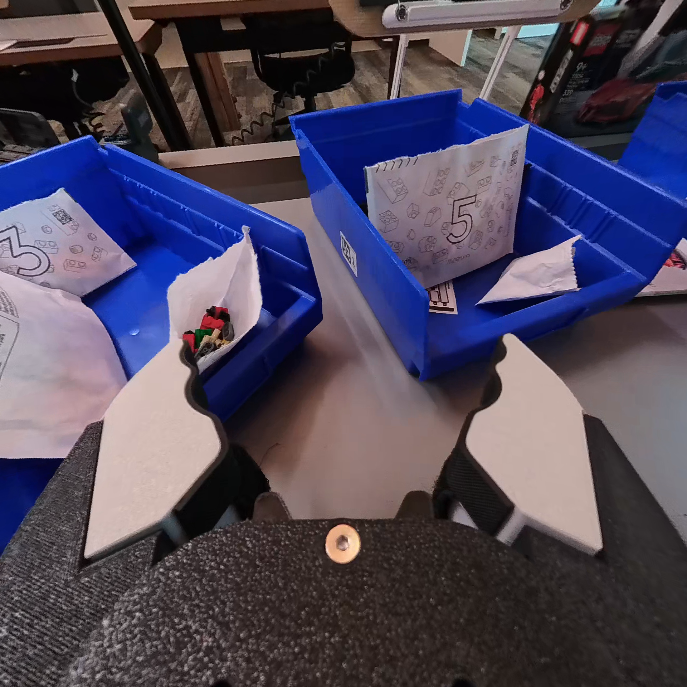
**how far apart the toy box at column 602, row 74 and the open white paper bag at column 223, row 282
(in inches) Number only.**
24.6

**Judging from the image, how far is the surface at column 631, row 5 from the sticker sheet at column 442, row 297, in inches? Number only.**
19.5

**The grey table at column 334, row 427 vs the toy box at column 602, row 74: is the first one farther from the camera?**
no

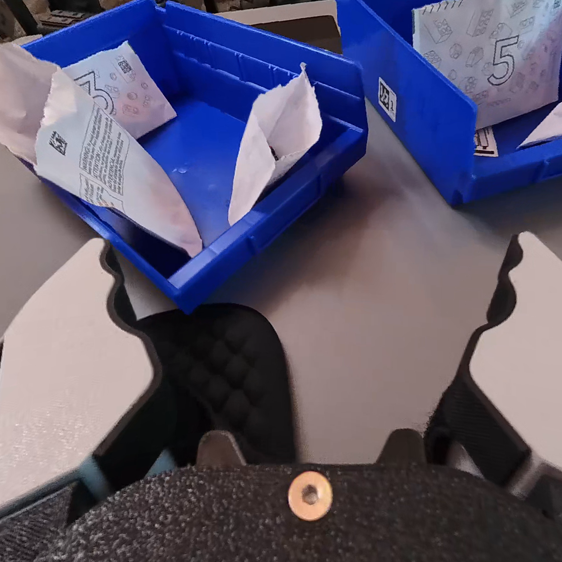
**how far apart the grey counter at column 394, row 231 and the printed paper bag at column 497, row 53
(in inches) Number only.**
7.3

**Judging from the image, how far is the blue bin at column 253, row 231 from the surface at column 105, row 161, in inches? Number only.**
4.1

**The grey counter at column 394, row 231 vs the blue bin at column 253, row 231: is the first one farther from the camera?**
yes

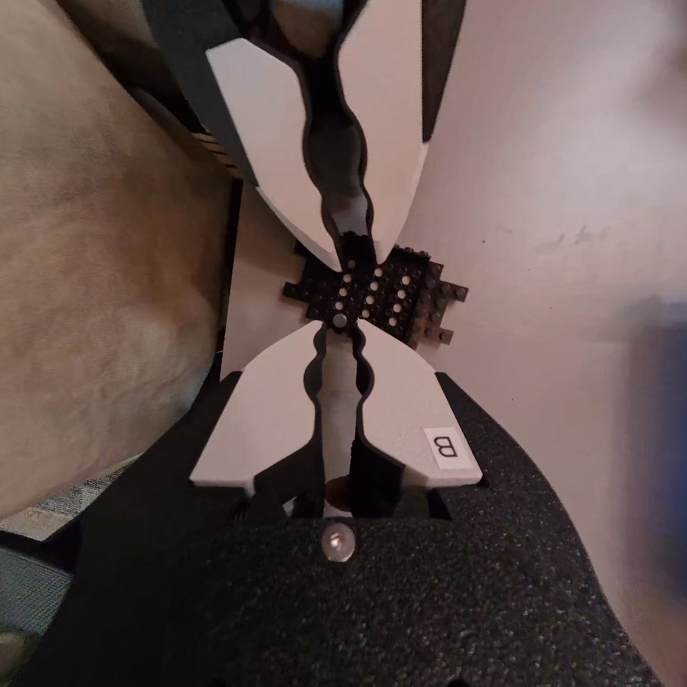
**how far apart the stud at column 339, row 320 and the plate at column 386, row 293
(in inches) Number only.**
1.2

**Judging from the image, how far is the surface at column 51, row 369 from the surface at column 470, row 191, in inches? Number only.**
9.2

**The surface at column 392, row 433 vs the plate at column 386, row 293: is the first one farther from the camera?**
no

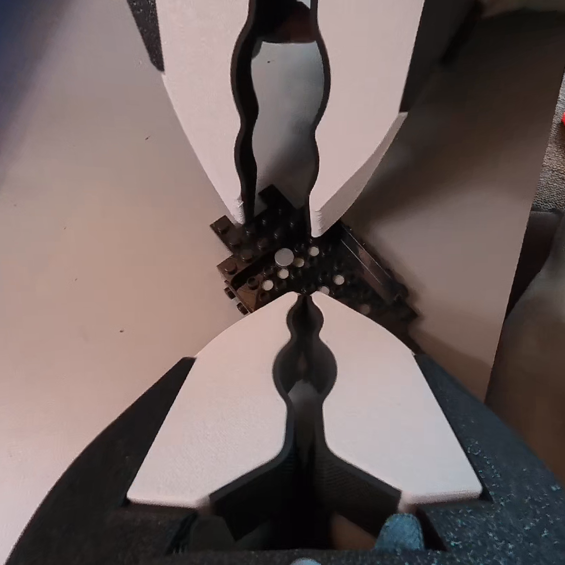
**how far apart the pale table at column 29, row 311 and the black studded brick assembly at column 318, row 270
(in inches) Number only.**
4.5

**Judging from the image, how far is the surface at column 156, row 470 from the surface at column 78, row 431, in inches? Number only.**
3.3

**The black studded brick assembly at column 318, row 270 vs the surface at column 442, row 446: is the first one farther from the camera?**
yes

